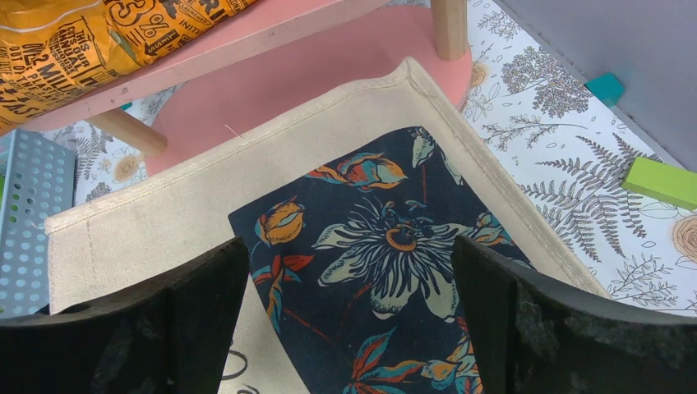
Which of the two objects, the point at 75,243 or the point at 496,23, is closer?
the point at 75,243

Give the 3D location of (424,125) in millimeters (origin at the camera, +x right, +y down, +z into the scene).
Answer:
(47, -48, 229)

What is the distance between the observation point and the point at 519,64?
360mm

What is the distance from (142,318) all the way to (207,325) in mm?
35

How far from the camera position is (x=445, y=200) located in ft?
0.638

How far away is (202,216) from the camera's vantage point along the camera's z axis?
20.6 cm

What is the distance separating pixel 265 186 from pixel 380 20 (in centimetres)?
28.0

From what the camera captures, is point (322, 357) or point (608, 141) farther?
point (608, 141)

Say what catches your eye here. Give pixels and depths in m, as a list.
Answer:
- flowered navy panel (386,247): 0.182 m

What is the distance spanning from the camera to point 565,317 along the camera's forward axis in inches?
2.82

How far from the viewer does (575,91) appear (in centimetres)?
33.4

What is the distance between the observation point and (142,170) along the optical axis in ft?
1.553

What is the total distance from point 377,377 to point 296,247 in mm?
74

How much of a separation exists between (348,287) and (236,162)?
0.108 metres

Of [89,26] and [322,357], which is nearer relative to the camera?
[322,357]

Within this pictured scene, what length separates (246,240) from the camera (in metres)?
0.193

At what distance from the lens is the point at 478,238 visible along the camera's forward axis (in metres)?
0.184

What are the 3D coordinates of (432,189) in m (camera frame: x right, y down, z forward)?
(0.045, -0.007, 0.198)
